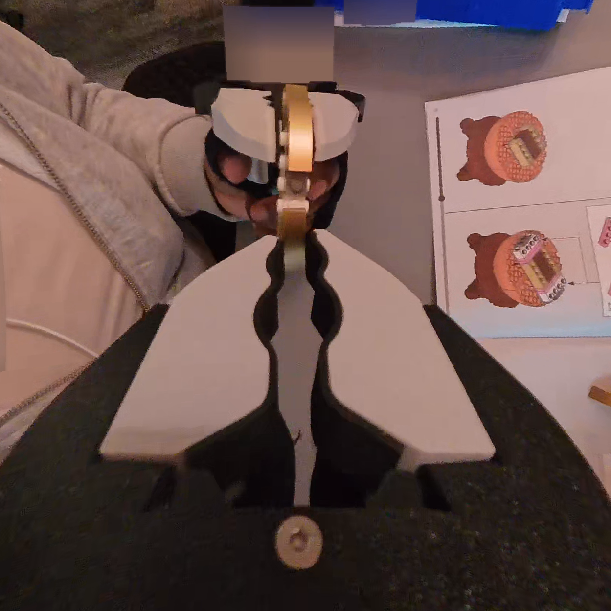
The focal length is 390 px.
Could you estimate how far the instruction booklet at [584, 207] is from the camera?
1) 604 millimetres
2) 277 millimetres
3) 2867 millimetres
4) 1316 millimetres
2
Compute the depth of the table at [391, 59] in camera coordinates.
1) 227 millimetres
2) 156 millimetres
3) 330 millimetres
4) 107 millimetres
3
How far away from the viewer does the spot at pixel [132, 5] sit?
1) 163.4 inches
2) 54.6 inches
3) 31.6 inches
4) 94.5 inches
2
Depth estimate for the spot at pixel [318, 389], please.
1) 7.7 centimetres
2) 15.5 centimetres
1
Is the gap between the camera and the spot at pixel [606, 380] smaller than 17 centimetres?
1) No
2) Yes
1
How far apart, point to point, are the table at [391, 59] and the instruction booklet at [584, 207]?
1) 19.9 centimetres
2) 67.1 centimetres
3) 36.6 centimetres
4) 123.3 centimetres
1
